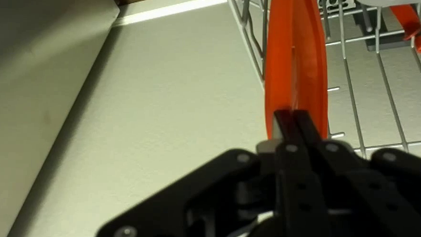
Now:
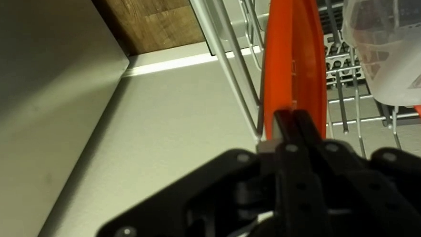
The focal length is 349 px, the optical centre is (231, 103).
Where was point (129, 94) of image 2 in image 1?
[122, 42]
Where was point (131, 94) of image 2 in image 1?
[122, 43]
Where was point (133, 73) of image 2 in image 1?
[123, 22]
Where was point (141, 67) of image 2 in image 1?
[131, 16]
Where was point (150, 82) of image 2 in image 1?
[141, 31]
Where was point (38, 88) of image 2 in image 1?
[30, 32]
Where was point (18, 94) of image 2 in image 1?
[11, 35]
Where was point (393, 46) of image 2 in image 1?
out of view
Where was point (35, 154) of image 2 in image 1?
[33, 96]
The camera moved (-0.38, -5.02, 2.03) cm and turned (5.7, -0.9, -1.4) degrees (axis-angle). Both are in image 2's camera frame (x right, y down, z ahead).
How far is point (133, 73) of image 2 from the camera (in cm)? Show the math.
Match in image 1: (123, 22)
Lens distortion: small
Corrected for the turn = (123, 22) rotated by (-5.7, 0.9, 1.4) degrees = (132, 56)
Parallax in y = 56 − 73 = -17 px
Pixels from centre = 56 − 103 = -47 px
Depth = (focal length × move down − pixels from centre × move ahead) ÷ parallax = (349 × (-5.02) − (-47) × 2.03) ÷ (-17) = (-1751.98 − (-95.41)) ÷ (-17) = -1656.57 ÷ (-17) = 97.4 cm
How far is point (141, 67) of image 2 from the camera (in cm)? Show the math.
Match in image 1: (131, 16)
Lens distortion: small
Corrected for the turn = (131, 16) rotated by (-5.7, 0.9, 1.4) degrees = (140, 50)
Parallax in y = 50 − 67 = -17 px
Pixels from centre = 50 − 103 = -53 px
Depth = (focal length × move down − pixels from centre × move ahead) ÷ parallax = (349 × (-5.02) − (-53) × 2.03) ÷ (-17) = (-1751.98 − (-107.59)) ÷ (-17) = -1644.39 ÷ (-17) = 96.7 cm
